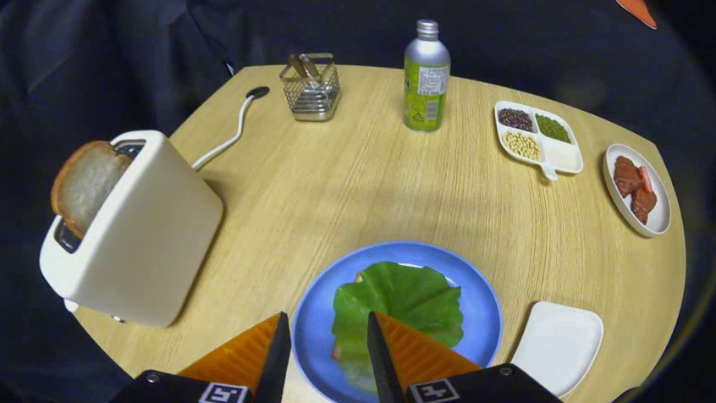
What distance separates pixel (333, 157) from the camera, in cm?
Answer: about 41.9 cm
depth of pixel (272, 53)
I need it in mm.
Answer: about 799 mm
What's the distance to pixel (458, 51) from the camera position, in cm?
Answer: about 54.4 cm
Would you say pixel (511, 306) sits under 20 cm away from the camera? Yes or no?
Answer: no
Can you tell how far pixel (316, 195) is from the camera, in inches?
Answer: about 14.9 in
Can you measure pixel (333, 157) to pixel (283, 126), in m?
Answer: about 0.140 m
